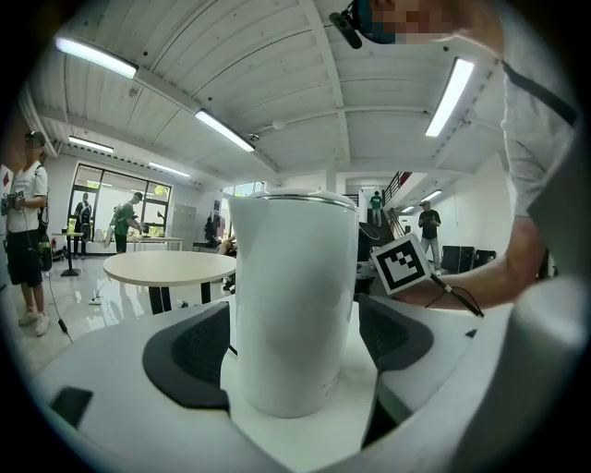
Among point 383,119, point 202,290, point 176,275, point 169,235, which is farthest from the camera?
point 169,235

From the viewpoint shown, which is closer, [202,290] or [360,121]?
[202,290]

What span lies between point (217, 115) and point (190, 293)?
2.870 m

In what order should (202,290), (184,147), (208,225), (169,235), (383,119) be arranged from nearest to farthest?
(202,290), (383,119), (184,147), (169,235), (208,225)

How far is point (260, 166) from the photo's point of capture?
3.305 m

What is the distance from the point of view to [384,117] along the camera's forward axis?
4.871ft

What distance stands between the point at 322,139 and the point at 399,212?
4.783 metres

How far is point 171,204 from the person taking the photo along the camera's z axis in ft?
11.582

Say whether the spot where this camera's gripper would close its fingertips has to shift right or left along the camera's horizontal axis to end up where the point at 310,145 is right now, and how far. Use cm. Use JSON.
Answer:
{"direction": "right", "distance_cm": 25.4}

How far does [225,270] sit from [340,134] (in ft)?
8.601

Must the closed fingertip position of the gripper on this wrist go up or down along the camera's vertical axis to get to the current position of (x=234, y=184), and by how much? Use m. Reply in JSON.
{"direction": "up", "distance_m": 1.630}

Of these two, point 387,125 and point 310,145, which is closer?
point 387,125

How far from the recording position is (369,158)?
2.590 m

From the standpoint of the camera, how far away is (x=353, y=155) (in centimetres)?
262.8

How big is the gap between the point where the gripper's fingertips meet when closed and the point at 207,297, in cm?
114.3

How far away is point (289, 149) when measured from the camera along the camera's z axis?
260.3 cm

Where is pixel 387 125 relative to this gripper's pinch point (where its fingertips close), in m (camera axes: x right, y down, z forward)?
(1.399, -1.779, 1.501)

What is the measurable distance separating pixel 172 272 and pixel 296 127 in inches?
99.16

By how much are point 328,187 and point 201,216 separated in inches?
175.69

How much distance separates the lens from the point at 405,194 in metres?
3.703

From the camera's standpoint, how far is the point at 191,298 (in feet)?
5.499

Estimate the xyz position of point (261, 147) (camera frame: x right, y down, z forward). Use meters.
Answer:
(-0.731, -1.812, 2.543)

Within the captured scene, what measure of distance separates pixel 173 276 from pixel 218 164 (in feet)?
11.900

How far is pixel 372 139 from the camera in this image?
79.21 inches

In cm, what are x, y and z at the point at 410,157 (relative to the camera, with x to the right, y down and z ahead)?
(239.4, -165.0, 223.9)

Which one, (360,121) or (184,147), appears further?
(184,147)

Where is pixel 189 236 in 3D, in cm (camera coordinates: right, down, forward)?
(-369.4, 2.7, 409.3)
